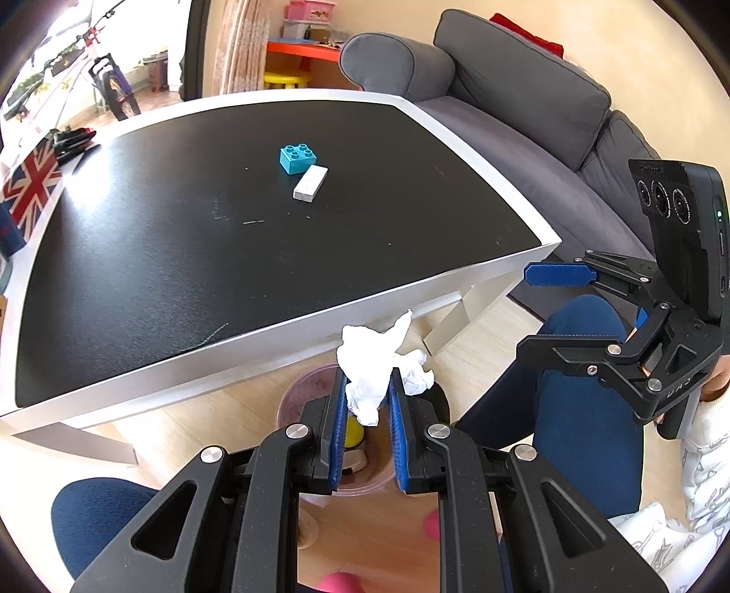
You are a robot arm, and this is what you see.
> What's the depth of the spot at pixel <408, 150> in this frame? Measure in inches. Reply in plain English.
The camera is separated from the spot at pixel <408, 150> by 14.8 in.
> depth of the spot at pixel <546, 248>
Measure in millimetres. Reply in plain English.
The spot at pixel <546, 248> appears at a camera distance of 362 mm.
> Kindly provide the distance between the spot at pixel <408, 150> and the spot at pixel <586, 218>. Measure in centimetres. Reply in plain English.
The estimated distance from the spot at pixel <586, 218> to the spot at pixel <408, 150> is 56.3 cm.
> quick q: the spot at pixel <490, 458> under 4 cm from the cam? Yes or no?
no
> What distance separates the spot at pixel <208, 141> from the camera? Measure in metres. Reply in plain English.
The camera is separated from the spot at pixel <208, 141> by 0.282 m.
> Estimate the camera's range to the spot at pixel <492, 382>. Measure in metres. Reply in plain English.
The camera is separated from the spot at pixel <492, 382> by 0.730 m.
